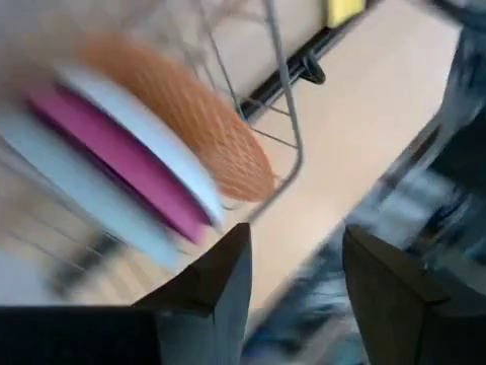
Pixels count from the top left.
<question>How far ahead along the tool axis is the pink plate seen at x=72, y=115 from the TCP?</question>
<answer>12.3 centimeters</answer>
<question>left or right for the pink plate seen at x=72, y=115</question>
<answer>left</answer>
<question>Is the gap between the fingertips and the white plate seen at x=63, y=165 smaller than 32 centimeters? Reply YES or NO.</question>
<answer>YES</answer>
